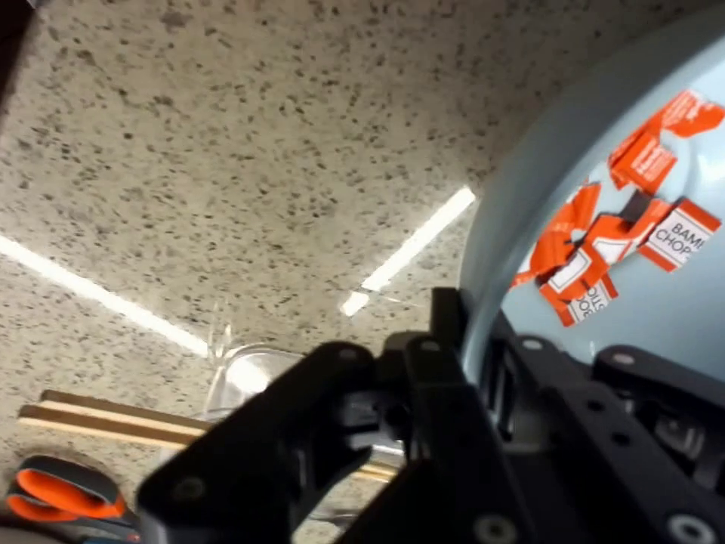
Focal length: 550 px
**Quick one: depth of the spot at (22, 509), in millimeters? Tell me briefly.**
The camera is separated from the spot at (22, 509) by 411 mm.

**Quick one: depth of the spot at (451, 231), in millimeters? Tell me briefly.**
The camera is separated from the spot at (451, 231) by 267 mm.

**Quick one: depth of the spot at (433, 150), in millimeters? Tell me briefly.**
The camera is separated from the spot at (433, 150) by 242 mm.

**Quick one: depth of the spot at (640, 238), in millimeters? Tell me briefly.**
The camera is separated from the spot at (640, 238) by 210 mm.

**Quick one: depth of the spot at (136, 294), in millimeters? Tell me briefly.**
The camera is separated from the spot at (136, 294) by 299 mm.

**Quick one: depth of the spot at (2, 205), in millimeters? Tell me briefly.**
The camera is separated from the spot at (2, 205) by 268 mm.

